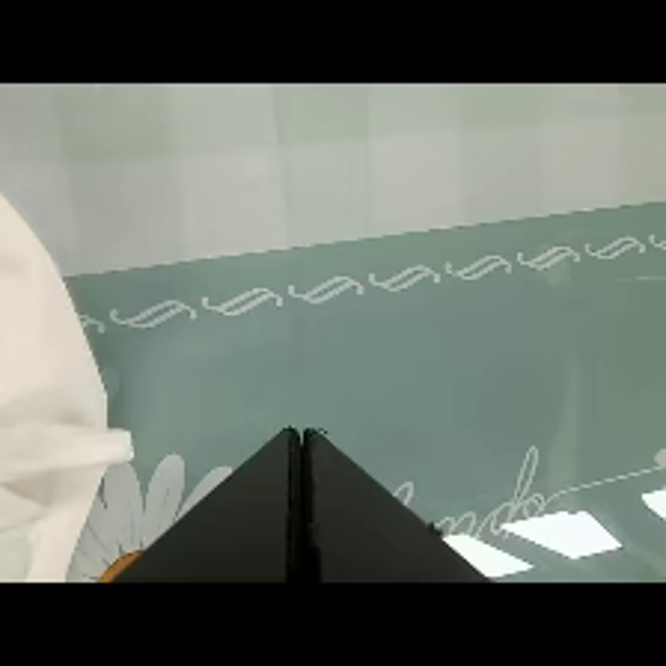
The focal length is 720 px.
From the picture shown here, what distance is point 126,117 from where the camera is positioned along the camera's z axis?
25.9cm

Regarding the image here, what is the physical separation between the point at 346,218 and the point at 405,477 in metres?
0.12

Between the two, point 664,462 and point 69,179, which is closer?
point 69,179

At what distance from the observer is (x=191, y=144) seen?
0.27 metres

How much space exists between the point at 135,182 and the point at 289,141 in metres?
0.06

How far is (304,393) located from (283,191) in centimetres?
8.4

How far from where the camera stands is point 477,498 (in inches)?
13.21

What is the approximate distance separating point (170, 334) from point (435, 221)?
0.396ft

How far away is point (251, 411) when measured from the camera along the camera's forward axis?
295mm

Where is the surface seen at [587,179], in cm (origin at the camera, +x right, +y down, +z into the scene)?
(12.5, -7.5, 32.4)

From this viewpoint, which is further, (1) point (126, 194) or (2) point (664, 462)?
(2) point (664, 462)

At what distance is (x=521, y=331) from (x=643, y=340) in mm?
70

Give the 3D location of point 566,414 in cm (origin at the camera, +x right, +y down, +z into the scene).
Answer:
(12.3, 3.4, 34.3)

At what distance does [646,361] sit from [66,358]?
0.27 meters

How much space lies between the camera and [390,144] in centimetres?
29.2

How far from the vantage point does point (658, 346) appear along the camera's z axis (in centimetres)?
35.3

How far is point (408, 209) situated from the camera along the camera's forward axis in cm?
30.0

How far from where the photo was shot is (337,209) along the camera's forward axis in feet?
0.95

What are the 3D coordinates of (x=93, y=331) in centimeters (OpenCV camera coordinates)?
(-8.2, -0.5, 27.0)

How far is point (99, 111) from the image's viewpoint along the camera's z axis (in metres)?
0.26
